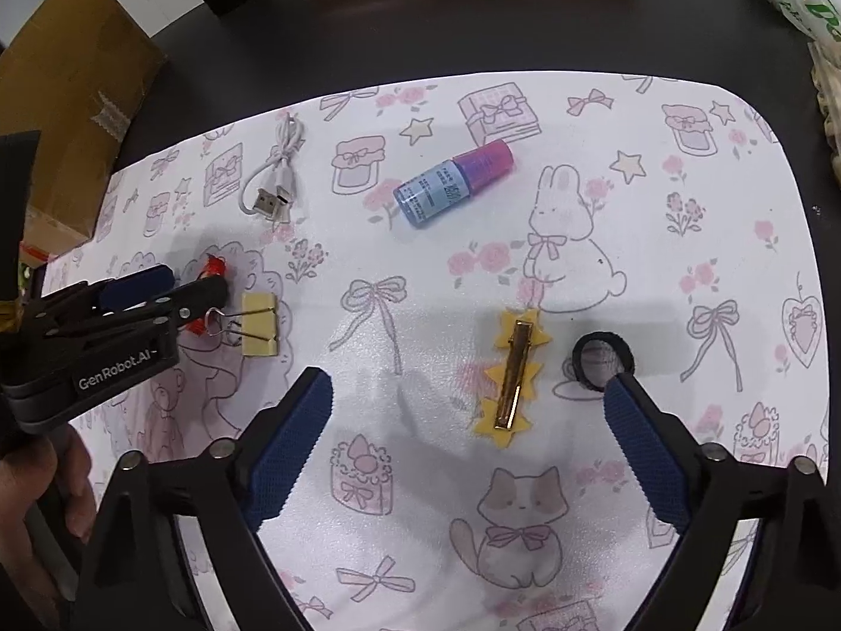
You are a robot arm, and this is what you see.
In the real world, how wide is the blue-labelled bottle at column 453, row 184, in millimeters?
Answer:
about 19 millimeters
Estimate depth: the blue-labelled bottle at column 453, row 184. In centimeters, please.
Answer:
about 15.6 centimeters
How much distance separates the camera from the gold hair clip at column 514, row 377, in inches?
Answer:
about 5.6 inches
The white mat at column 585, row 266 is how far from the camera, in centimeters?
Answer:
about 15.6 centimeters
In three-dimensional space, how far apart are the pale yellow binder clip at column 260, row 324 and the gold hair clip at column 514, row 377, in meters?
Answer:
about 0.127 meters
